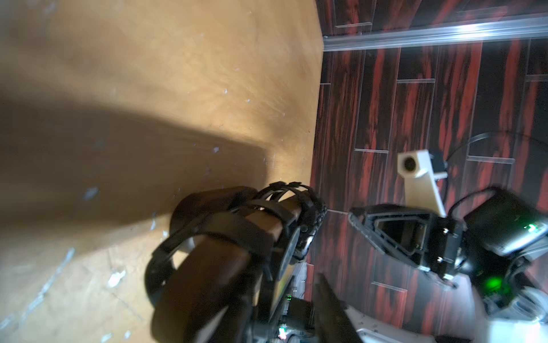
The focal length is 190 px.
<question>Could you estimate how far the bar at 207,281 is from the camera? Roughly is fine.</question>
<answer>7 centimeters from the camera.</answer>
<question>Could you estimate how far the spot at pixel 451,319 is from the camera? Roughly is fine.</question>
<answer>64 centimeters from the camera.</answer>
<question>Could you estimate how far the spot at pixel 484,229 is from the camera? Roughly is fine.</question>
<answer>23 centimeters from the camera.</answer>
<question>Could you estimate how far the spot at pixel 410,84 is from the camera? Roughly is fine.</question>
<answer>65 centimeters from the camera.</answer>
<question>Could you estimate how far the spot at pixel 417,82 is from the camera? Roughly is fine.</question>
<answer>64 centimeters from the camera.</answer>
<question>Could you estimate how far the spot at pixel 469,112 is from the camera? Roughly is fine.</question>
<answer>60 centimeters from the camera.</answer>
